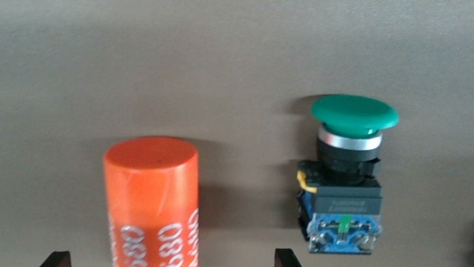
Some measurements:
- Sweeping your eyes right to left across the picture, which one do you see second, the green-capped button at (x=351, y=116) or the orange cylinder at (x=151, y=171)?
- The orange cylinder
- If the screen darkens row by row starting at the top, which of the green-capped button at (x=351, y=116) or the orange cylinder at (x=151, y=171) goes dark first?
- The green-capped button
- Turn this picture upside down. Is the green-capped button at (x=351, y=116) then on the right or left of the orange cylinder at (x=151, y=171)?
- Left
